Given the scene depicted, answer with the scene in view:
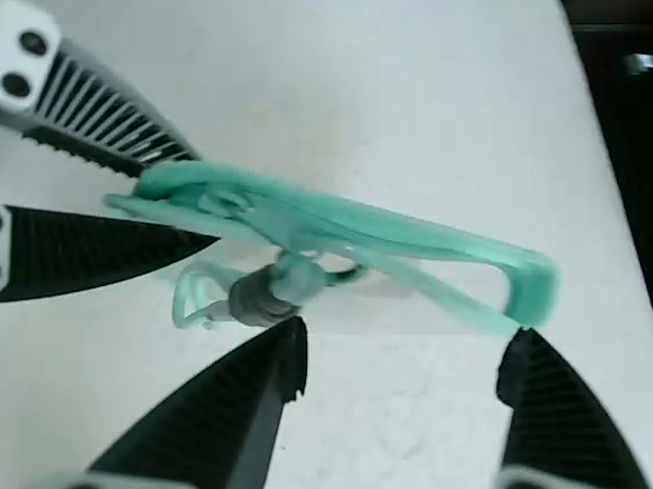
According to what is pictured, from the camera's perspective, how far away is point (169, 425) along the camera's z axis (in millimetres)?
99

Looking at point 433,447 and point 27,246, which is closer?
point 27,246

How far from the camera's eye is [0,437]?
28.4 cm

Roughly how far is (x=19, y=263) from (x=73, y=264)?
15 millimetres

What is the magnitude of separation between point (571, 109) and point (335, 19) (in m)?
0.258

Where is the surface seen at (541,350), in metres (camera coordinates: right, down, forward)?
(0.049, 0.024, 0.118)

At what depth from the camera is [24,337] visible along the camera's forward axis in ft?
0.984

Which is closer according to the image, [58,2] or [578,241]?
[58,2]

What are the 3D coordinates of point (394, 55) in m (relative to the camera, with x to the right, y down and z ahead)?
(0.059, -0.163, 0.450)

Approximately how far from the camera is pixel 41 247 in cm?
16.0

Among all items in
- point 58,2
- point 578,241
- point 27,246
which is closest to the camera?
point 27,246

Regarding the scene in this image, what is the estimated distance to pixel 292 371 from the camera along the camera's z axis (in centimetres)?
13.1

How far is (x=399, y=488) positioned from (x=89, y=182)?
290 mm

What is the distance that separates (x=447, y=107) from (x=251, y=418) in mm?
408

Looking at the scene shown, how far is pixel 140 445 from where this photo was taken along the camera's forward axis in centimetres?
9.4

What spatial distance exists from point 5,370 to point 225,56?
251mm

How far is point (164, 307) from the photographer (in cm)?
33.2

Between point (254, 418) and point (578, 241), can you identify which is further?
point (578, 241)

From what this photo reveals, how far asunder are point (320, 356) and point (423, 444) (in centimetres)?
10.2

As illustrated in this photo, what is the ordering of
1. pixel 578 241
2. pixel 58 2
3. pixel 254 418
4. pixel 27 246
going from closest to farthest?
pixel 254 418 → pixel 27 246 → pixel 58 2 → pixel 578 241

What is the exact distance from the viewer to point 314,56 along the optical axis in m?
0.418

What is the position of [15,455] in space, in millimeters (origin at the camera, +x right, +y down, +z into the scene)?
(-168, 114, 285)

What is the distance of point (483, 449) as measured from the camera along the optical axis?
0.397m
